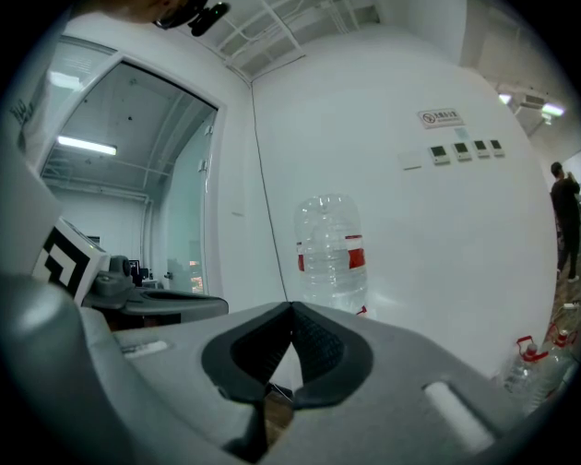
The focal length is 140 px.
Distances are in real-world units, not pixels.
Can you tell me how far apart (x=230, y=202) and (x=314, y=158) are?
62.3 cm

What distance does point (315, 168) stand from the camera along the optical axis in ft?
2.401

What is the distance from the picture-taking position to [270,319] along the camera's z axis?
3.04 inches

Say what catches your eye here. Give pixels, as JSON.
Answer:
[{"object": "water bottle", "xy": [333, 249]}]

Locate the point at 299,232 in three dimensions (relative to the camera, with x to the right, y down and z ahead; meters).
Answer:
(0.033, -0.002, 0.516)

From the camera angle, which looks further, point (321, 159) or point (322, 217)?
point (321, 159)

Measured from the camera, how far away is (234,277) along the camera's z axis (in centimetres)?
83.9

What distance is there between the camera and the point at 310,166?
750 mm

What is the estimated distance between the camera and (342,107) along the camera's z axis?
2.150 ft

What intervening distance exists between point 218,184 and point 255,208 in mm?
308

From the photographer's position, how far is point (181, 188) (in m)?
1.090

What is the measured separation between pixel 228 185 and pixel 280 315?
3.318 ft

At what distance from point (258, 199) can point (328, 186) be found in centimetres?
48.4

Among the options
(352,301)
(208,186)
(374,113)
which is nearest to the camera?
(352,301)

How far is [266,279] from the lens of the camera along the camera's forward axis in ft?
2.806

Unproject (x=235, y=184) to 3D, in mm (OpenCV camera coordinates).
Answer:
(-407, -352, 962)

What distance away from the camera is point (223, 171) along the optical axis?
2.937 feet

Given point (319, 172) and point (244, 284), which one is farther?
point (244, 284)
